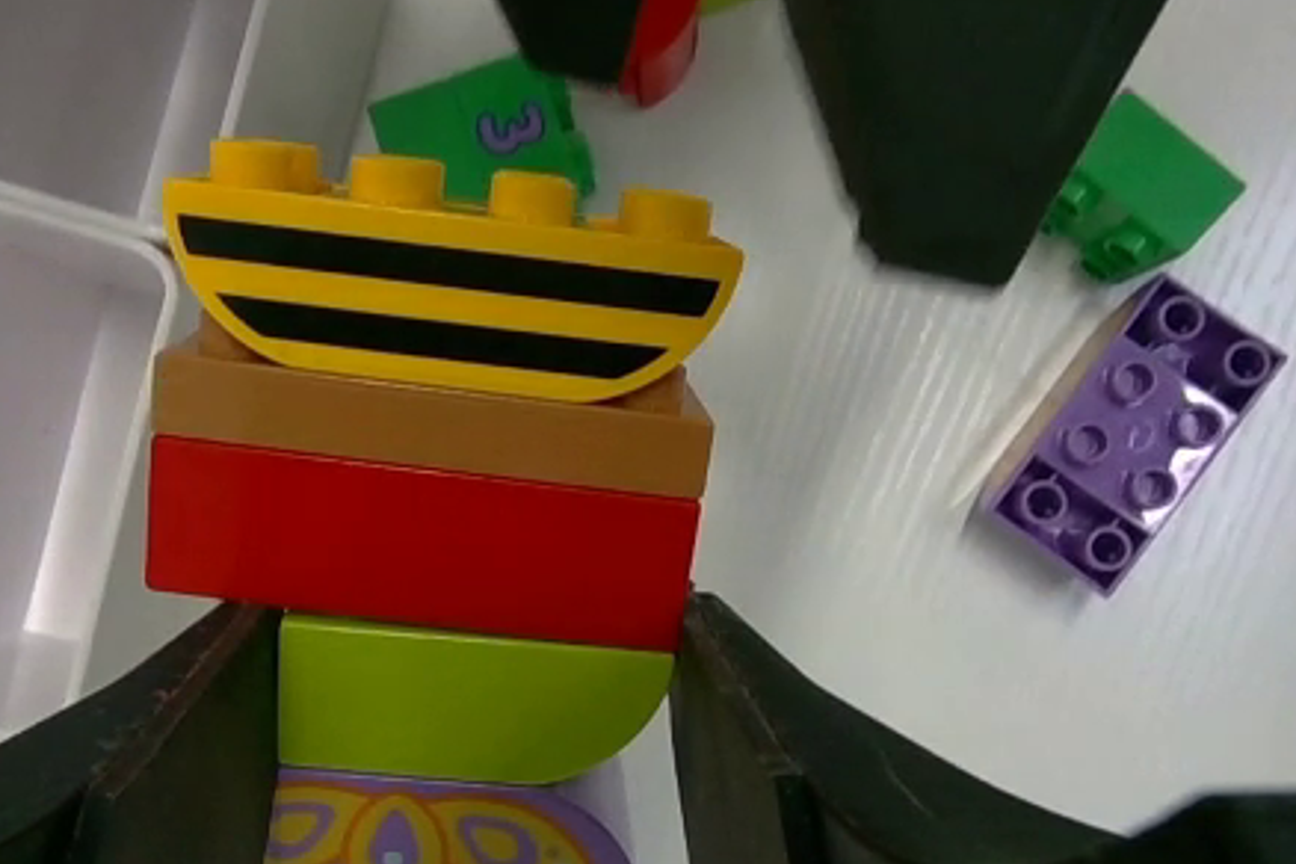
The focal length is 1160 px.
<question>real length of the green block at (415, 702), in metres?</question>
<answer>Looks like 0.043 m.</answer>
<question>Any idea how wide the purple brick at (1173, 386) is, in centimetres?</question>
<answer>Maybe 3.1 cm.</answer>
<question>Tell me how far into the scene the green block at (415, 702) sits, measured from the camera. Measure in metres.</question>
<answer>Estimated at 0.138 m.</answer>
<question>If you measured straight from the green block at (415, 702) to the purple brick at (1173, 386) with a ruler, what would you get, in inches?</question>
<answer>~7.3 in</answer>
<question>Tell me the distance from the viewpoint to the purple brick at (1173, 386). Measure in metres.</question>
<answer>Roughly 0.241 m from the viewpoint.</answer>
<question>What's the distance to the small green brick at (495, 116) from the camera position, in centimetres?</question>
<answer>24.5 cm, roughly.</answer>
